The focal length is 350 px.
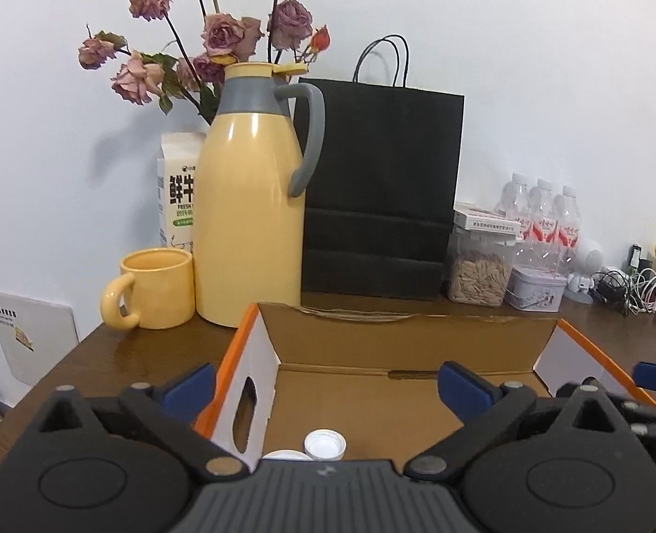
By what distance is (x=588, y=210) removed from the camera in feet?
1.972

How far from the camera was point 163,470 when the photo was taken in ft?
0.170

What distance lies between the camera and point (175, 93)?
0.422 metres

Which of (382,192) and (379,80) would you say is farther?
(379,80)

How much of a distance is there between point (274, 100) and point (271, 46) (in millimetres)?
109

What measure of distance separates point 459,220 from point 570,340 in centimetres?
24.7

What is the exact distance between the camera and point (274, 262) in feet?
1.305

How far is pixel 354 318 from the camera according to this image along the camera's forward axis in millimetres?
316

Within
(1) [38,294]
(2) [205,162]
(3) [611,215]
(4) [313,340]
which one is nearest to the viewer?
(4) [313,340]

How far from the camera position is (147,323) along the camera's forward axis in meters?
0.374

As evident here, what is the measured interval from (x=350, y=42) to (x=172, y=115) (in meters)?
0.355

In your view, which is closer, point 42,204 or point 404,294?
point 404,294

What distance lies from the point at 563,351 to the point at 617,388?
8.9 cm

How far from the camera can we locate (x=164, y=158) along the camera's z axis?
0.422 meters

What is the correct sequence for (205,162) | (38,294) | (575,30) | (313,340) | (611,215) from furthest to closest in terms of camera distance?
(38,294) → (611,215) → (575,30) → (205,162) → (313,340)

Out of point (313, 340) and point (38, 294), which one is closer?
point (313, 340)

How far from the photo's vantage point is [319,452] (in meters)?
0.220

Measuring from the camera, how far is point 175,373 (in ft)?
1.002

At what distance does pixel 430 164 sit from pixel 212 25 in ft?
1.174

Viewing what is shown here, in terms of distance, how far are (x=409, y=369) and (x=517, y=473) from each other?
0.297 metres

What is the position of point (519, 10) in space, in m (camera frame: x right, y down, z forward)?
(0.387, -0.524, 0.483)

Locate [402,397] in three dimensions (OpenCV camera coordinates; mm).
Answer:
(69, 121, 302)

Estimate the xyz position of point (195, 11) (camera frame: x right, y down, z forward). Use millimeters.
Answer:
(-255, -495, 506)
